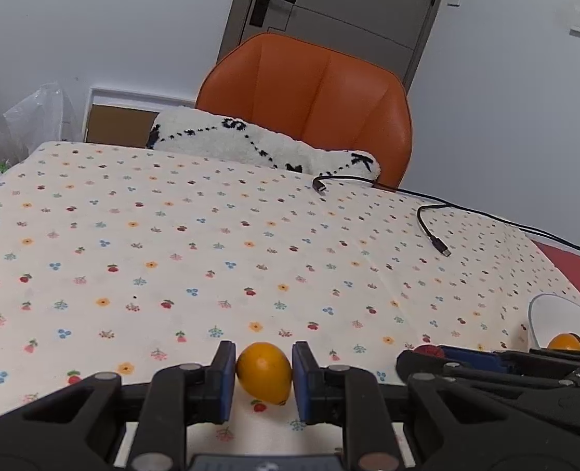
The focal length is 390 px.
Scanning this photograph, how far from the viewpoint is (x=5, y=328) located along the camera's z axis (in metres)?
0.156

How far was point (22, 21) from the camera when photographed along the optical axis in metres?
1.113

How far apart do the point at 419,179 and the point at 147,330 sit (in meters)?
1.580

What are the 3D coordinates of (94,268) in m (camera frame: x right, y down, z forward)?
(-0.121, 0.020, 0.219)

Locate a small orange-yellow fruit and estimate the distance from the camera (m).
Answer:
[263,372], 0.145 m

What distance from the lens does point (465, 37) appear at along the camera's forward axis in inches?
53.34

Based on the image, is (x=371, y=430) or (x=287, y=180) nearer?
(x=371, y=430)

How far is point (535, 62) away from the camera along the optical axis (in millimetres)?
1031

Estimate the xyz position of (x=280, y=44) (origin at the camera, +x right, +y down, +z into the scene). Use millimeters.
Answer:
(-18, -451, 837)

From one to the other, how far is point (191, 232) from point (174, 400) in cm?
21.6

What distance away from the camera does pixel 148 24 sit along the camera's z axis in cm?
130.8

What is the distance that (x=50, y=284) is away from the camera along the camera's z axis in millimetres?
194

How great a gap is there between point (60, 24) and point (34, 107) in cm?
39.6

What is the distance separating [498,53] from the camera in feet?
3.920

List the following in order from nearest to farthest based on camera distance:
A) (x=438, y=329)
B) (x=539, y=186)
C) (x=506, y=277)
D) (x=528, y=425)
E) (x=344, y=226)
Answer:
(x=528, y=425), (x=438, y=329), (x=344, y=226), (x=506, y=277), (x=539, y=186)

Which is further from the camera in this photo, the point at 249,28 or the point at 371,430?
the point at 249,28

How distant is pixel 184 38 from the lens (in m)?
1.384

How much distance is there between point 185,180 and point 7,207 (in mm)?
173
